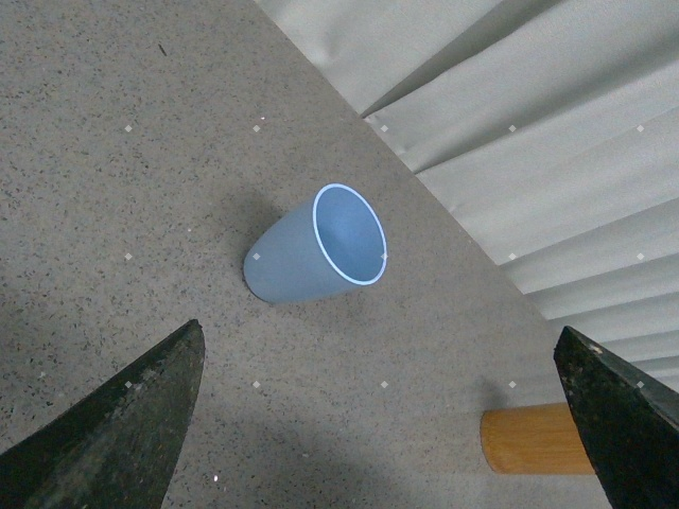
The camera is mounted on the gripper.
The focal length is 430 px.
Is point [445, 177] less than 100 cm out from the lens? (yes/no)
Yes
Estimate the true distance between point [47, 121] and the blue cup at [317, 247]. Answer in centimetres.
20.1 cm
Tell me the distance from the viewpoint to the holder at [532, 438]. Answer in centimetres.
49.2 cm
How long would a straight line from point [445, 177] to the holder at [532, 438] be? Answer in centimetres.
38.1 cm
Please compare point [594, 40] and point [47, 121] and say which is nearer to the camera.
Point [47, 121]
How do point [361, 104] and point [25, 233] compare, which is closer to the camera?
Point [25, 233]
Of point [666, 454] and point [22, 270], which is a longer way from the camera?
Point [22, 270]
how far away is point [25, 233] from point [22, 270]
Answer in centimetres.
2.3 cm
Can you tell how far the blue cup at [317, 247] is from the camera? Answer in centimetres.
28.3 cm
